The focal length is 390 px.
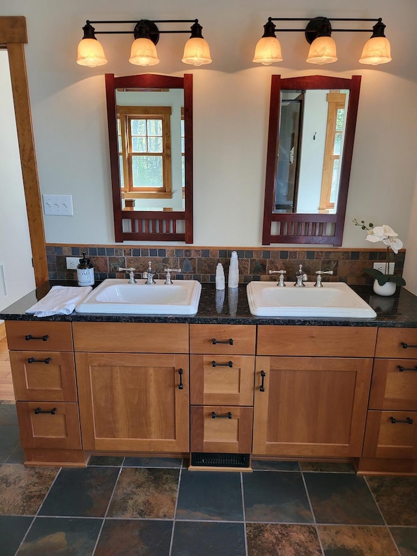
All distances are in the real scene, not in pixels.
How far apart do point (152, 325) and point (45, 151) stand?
3.79ft

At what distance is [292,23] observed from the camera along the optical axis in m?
1.93

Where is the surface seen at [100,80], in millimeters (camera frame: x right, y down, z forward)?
(-556, -1017, 2029)

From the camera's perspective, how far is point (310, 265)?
2230mm

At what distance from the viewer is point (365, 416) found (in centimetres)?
188

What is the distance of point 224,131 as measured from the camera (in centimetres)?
207

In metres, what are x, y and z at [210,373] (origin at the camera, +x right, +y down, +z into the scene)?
(0.01, 0.45, 1.85)

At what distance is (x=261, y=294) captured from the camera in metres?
2.03

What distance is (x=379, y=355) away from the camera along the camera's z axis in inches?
70.7

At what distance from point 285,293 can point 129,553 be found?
4.46 ft

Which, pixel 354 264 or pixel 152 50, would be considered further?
pixel 354 264

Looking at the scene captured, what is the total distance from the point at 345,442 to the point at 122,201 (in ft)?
5.55

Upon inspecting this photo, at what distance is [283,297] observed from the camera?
2.11 meters

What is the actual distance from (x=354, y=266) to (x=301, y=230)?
0.38m

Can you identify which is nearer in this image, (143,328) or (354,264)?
(143,328)

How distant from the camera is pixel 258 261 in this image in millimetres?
2238

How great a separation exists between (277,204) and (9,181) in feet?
7.68

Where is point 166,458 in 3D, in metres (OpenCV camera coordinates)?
(-0.22, 0.95, 2.08)

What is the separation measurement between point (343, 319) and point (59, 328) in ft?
4.23

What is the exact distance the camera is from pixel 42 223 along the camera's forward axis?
2.23 m
